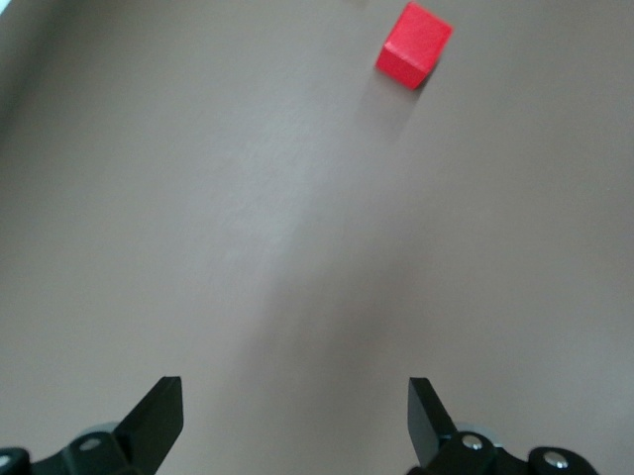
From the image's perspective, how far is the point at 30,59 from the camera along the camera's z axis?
35.3 cm

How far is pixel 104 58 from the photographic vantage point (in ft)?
1.212

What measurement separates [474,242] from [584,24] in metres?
0.264

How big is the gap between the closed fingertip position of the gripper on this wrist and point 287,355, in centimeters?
22.8

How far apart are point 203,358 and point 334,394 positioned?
0.136 metres

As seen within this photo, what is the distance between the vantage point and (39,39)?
13.85 inches

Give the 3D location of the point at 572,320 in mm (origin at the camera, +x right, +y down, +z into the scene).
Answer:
(270, 84, 408)

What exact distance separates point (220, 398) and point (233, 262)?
0.446 ft

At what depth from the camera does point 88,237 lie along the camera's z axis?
370mm

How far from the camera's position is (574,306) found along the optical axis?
0.408 metres

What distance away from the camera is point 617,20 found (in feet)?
1.343

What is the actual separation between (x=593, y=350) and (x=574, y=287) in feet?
0.238

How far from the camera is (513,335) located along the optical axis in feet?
1.322

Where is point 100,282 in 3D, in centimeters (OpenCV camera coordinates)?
(-21.4, 4.0, 37.1)

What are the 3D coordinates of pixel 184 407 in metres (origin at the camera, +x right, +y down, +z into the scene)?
(-0.134, 0.164, 0.377)

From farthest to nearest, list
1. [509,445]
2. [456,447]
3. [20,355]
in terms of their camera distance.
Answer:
1. [509,445]
2. [20,355]
3. [456,447]

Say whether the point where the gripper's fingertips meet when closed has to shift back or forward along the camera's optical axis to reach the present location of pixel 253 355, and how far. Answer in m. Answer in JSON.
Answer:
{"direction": "forward", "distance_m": 0.218}

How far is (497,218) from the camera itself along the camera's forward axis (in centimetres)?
40.1

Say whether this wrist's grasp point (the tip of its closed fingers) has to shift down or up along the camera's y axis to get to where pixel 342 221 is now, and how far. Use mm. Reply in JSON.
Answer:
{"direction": "up", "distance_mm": 83}

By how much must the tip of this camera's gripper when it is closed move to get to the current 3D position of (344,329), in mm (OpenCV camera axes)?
(35, 26, 225)

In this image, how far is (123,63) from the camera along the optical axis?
1.216 feet

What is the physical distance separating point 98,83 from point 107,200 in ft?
0.373

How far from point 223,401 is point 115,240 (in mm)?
190

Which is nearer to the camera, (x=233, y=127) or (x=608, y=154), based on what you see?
(x=233, y=127)

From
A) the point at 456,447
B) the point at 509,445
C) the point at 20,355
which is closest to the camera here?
the point at 456,447

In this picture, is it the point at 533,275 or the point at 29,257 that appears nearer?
the point at 29,257

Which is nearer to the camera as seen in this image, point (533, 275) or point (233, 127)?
point (233, 127)
